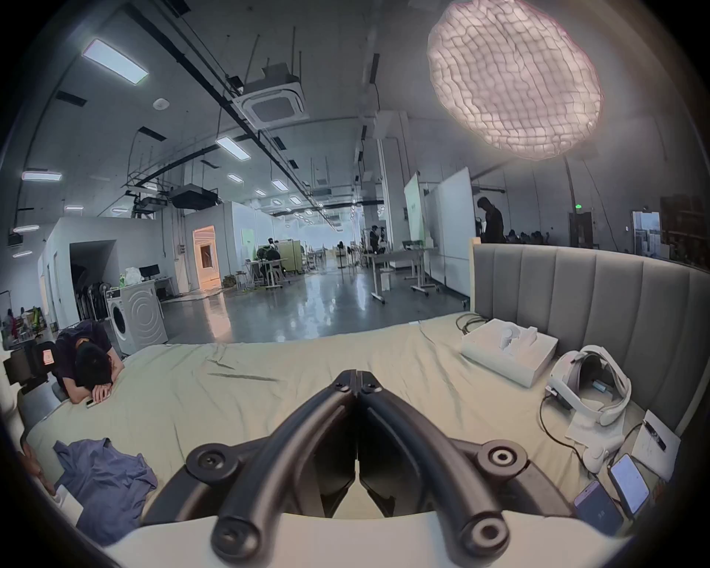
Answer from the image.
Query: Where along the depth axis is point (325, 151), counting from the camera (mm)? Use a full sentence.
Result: The camera sees point (325, 151) at a depth of 6447 millimeters.
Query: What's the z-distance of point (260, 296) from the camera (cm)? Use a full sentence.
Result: In this image, the depth of point (260, 296) is roughly 462.2 centimeters.
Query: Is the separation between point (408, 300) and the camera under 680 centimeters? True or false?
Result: True.
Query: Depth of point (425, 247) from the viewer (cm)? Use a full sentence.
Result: From the viewpoint of this photo, point (425, 247) is 357.8 centimeters away.
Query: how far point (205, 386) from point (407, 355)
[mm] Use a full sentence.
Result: Measured in 3D, the distance from point (205, 386) to point (407, 355) is 727 millimeters.
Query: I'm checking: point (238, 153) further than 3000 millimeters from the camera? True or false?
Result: True.
